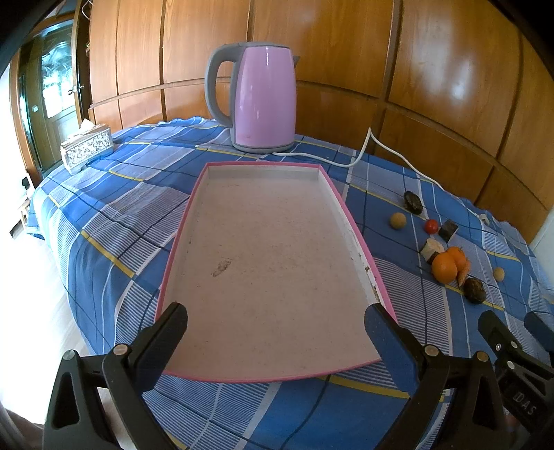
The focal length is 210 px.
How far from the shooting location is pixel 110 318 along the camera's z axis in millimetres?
172

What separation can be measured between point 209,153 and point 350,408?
48.4 cm

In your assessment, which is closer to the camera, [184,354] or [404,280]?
[184,354]

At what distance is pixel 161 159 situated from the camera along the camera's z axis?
1.328 ft

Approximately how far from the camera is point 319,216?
0.277 meters

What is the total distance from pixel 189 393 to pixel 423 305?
0.845 ft

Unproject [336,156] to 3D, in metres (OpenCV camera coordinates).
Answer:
(0.140, -0.193, 0.446)

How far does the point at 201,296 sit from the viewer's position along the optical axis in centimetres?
18.3

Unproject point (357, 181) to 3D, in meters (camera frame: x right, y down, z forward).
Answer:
(0.158, -0.115, 0.376)

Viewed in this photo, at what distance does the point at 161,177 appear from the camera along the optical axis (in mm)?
347

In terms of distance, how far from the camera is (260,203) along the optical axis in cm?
29.0

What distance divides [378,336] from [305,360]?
0.084m

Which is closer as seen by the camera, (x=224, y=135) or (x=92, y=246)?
(x=92, y=246)

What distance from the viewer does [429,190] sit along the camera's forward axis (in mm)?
391

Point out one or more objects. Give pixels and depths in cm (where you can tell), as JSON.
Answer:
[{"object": "blue checked cloth", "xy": [114, 222], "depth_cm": 24.6}, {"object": "tissue box", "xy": [87, 149]}, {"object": "pink tray", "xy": [360, 239], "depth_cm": 21.5}, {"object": "pink kettle", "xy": [265, 99], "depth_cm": 34.6}]

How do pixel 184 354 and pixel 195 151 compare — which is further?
pixel 195 151

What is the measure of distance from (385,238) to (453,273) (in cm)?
11.2

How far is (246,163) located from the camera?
1.063 feet
